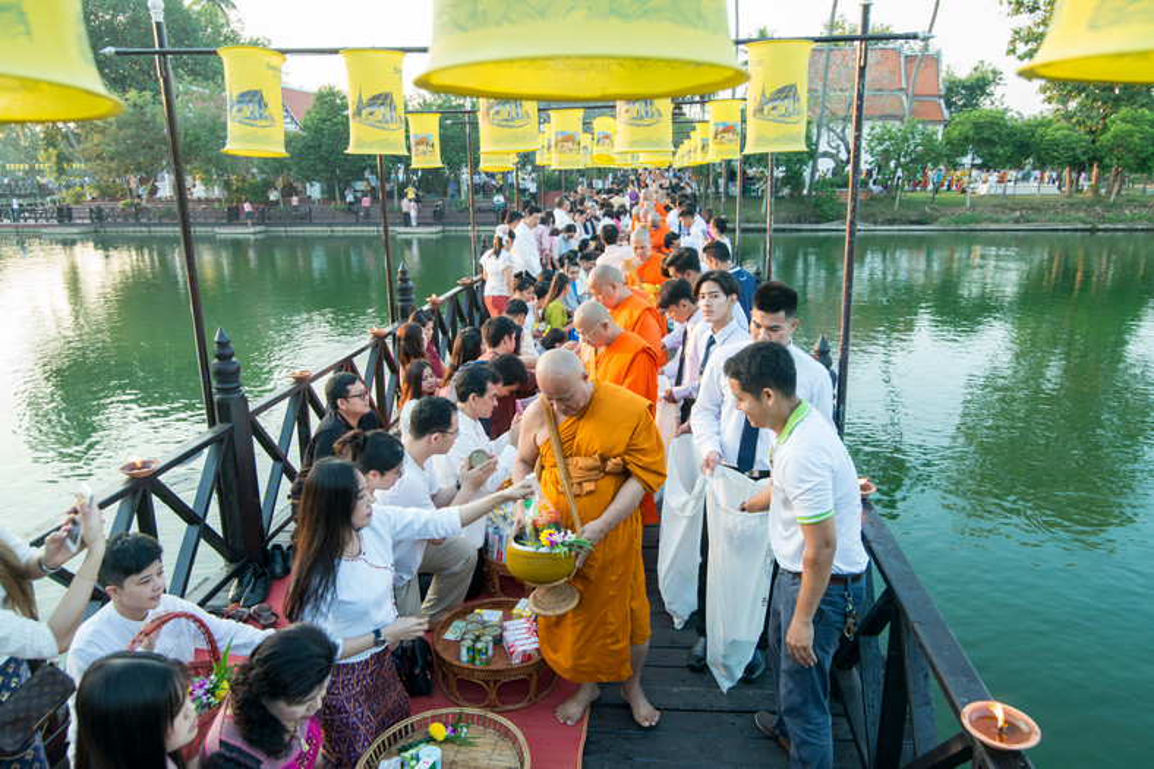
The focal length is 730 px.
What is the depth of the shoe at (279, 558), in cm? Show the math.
Edges: (277, 542), (277, 578)
Actual span across the line of sight ≈ 23.3 cm
Apparent span = 578 - 542 = 36 px
Distance from the camera = focal length · actual span / apparent span = 730 · 23.3 / 36 = 472.5 cm
